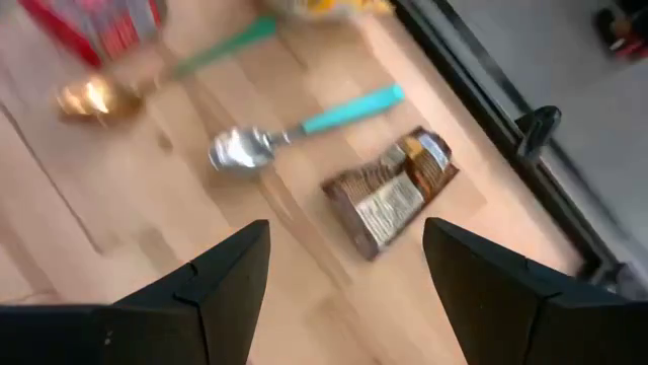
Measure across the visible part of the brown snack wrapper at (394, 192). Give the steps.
Physical size ≈ 11.4 cm
Edges: (342, 223), (451, 160)
Apparent size = √((451 − 342)² + (223 − 160)²) = 126 px
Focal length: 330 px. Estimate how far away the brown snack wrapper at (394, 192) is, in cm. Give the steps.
Distance from the camera = focal length × physical size ÷ apparent size = 330 × 11.4 ÷ 126 = 29.9 cm
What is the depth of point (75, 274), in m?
0.23
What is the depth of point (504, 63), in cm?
153.2
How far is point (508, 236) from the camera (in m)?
0.33
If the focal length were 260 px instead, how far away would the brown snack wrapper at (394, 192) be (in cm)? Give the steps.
Distance from the camera = focal length × physical size ÷ apparent size = 260 × 11.4 ÷ 126 = 23.5 cm
